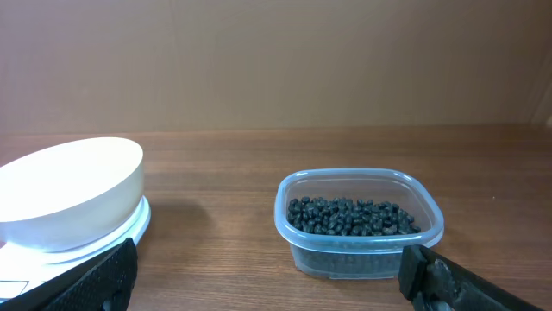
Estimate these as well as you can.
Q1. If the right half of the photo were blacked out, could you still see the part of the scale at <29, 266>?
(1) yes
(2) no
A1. 1

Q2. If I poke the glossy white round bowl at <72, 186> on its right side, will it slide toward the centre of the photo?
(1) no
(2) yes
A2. 1

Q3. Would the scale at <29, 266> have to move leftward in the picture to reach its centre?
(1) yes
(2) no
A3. 2

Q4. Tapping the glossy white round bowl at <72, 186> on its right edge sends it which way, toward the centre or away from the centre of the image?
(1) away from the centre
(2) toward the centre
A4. 1

